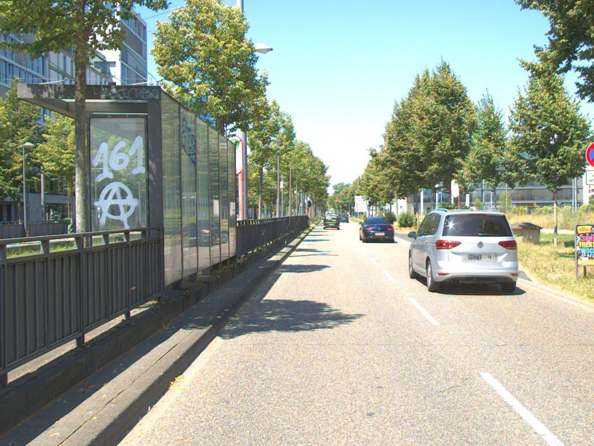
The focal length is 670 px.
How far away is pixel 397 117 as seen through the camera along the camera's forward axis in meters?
57.4

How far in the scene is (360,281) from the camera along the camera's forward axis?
15.9 m

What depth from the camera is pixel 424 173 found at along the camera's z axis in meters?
55.9

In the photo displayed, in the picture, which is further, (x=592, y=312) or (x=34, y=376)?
(x=592, y=312)

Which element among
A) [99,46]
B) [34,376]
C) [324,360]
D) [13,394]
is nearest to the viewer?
[13,394]

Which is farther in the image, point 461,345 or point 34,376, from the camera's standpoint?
point 461,345

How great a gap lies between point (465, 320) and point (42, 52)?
688 cm

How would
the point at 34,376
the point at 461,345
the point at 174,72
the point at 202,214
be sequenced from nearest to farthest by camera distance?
the point at 34,376, the point at 461,345, the point at 202,214, the point at 174,72

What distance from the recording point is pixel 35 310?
5122 millimetres

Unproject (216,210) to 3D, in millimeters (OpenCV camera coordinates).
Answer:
(-1586, -230, 13384)

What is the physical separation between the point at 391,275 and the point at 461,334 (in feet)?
28.2

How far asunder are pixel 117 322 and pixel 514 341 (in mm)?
4830

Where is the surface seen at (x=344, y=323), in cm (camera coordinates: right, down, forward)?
(70, 139, 978)

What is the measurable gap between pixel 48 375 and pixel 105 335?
152 cm

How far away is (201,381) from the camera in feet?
21.0

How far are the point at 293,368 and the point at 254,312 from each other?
156 inches

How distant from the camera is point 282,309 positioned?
11.3 metres

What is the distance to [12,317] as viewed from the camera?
15.5 ft

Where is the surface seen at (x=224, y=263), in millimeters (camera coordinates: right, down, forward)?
(-1559, 830, 14697)

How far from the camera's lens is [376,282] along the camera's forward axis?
15.7 m

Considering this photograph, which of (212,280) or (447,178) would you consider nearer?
(212,280)

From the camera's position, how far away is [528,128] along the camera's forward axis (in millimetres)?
27755

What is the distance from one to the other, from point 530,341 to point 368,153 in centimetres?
6067
